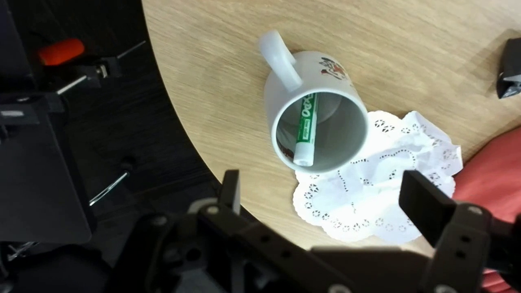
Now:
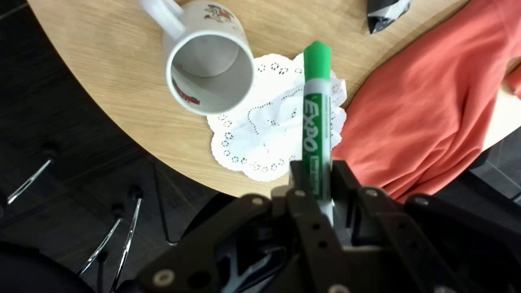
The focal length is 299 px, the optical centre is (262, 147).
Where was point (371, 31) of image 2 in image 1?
[500, 95]
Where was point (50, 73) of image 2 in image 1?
[141, 96]
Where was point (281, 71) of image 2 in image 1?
[385, 129]
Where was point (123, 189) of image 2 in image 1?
[183, 209]
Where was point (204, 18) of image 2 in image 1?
[321, 72]
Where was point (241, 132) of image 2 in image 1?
[328, 186]
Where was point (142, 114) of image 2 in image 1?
[230, 156]
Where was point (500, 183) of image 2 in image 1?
out of view
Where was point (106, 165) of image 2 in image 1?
[173, 184]
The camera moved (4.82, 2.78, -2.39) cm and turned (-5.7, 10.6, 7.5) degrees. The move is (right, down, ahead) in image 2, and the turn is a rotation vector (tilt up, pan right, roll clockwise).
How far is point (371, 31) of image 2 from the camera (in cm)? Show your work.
Match in image 1: (500, 95)
Lens distortion: small
Corrected for the turn = (500, 95) rotated by (5.7, -10.6, -7.5) degrees = (416, 47)
Shift in x = 416 − 371 = 45 px
Pixels from centre = 416 − 262 = 154 px
Depth = (focal length × move right − pixels from centre × move ahead) / shift = (299 × 4.82 − 154 × (-2.39)) / 45 = (1441.18 − (-368.06)) / 45 = 1809.24 / 45 = 40.2 cm
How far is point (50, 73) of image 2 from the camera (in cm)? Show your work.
Match in image 1: (141, 96)
Lens distortion: small
Corrected for the turn = (141, 96) rotated by (5.7, -10.6, -7.5) degrees = (58, 80)
Shift in x = 58 − 50 = 8 px, too small to triangulate
Depth ≈ 104.6 cm
